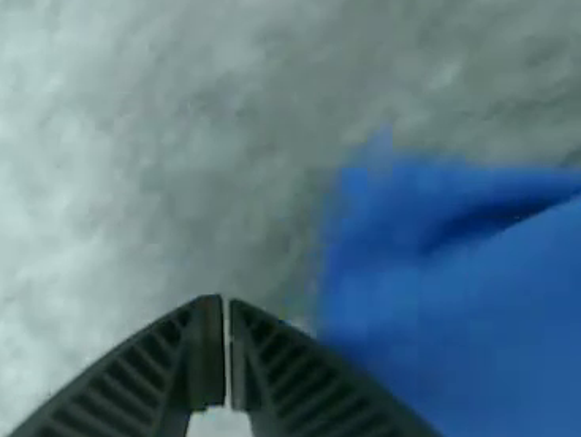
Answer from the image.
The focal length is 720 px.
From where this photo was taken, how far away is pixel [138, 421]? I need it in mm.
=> 99 mm
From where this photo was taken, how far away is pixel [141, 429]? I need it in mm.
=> 98 mm
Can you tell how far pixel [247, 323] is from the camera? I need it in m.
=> 0.13 m
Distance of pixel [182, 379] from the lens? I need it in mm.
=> 117 mm
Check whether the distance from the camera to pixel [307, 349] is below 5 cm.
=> no
